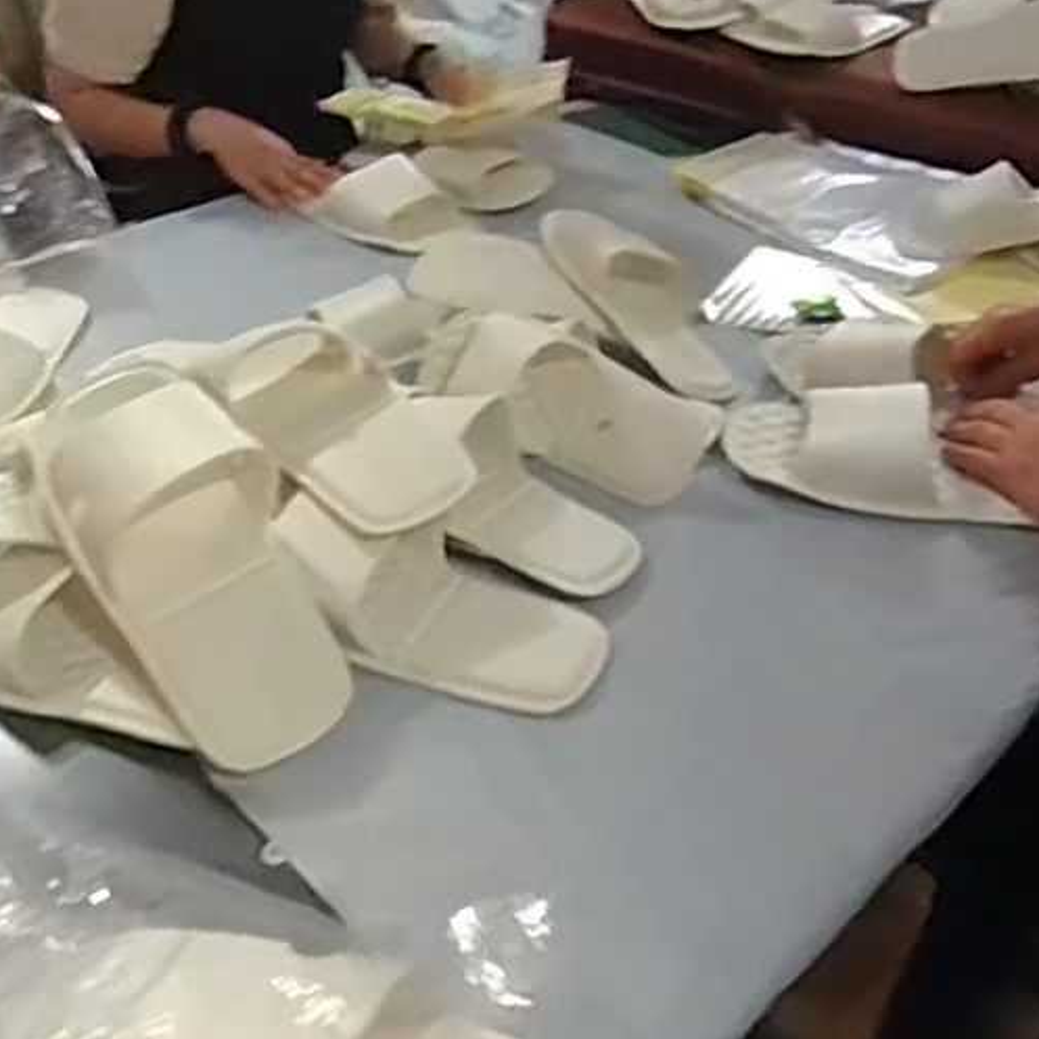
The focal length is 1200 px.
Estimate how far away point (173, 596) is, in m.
0.68
